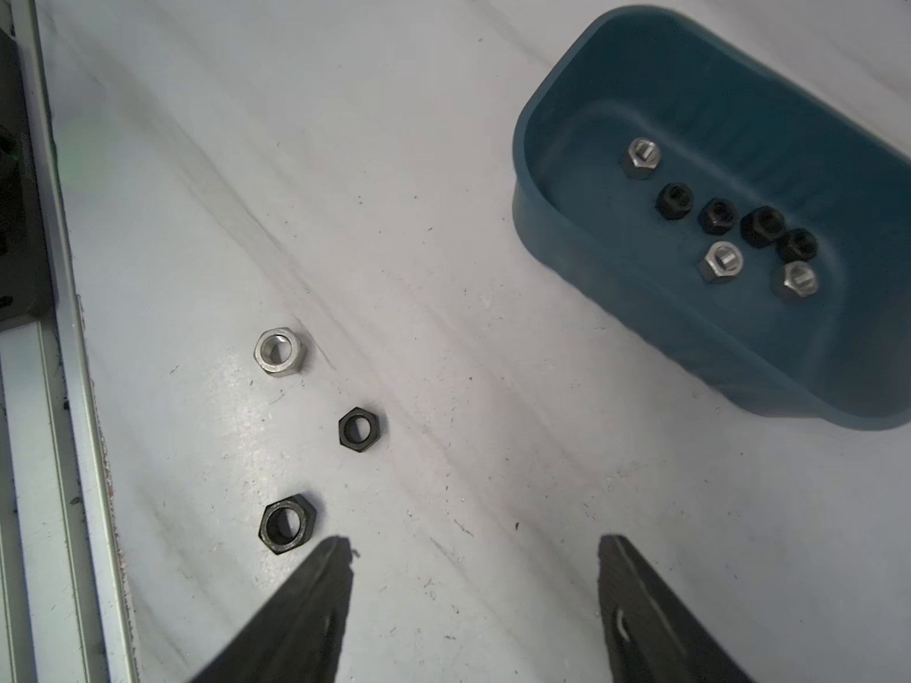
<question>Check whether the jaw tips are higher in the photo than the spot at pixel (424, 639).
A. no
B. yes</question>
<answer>B</answer>
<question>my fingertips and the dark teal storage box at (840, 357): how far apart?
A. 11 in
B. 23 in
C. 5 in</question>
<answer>A</answer>
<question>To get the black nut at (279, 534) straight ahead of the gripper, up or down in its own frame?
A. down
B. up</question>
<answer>A</answer>
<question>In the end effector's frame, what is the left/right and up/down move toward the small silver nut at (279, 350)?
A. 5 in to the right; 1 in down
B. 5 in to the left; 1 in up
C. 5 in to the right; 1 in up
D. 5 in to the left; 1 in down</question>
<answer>D</answer>
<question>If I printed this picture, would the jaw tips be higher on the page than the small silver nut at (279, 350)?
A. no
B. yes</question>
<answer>A</answer>
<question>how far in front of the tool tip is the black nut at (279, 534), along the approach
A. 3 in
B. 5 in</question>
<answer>A</answer>
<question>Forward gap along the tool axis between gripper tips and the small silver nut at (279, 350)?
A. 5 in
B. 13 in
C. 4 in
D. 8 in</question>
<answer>A</answer>
